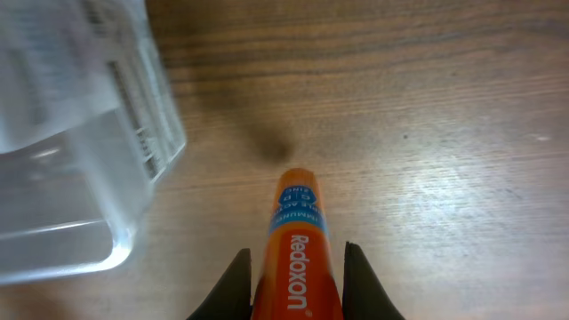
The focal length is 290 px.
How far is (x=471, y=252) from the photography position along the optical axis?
0.23 metres

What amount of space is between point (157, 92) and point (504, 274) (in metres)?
0.30

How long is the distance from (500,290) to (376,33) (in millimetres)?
244

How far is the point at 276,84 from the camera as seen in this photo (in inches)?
7.21

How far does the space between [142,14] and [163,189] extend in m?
0.12

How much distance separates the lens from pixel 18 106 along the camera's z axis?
0.09 metres

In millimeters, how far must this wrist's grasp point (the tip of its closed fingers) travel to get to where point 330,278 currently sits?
21

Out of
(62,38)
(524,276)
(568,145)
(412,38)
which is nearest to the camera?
(62,38)

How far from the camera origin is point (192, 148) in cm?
20.4

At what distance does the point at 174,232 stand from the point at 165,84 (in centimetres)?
12.2

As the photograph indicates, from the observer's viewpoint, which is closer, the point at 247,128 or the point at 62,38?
the point at 62,38

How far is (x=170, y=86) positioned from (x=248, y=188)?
0.09 meters

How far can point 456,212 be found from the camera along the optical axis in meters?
0.22

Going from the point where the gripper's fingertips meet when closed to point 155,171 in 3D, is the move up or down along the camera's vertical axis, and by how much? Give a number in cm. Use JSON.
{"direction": "up", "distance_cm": 2.9}

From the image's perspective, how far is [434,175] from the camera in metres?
0.21

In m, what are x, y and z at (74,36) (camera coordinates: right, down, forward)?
(-0.075, -0.044, 0.103)

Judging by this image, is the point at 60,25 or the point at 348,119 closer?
the point at 60,25

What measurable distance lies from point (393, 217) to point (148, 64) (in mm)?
196

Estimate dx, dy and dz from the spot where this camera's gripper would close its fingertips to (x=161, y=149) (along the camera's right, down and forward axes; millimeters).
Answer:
(-65, -40, 60)

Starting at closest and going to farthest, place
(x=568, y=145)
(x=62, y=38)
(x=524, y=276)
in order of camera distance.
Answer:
(x=62, y=38) → (x=568, y=145) → (x=524, y=276)

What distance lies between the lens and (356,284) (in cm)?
6.8

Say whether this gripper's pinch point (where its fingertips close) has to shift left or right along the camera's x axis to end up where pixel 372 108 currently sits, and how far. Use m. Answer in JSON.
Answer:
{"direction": "right", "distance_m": 0.059}

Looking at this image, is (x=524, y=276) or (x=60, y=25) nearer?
(x=60, y=25)

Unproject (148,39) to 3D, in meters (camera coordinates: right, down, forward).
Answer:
(-0.076, -0.068, 0.163)

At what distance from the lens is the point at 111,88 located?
4.64 inches

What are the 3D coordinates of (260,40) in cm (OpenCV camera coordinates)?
(-1.3, -7.1, 17.3)

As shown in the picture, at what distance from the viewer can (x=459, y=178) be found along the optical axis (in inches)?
8.09
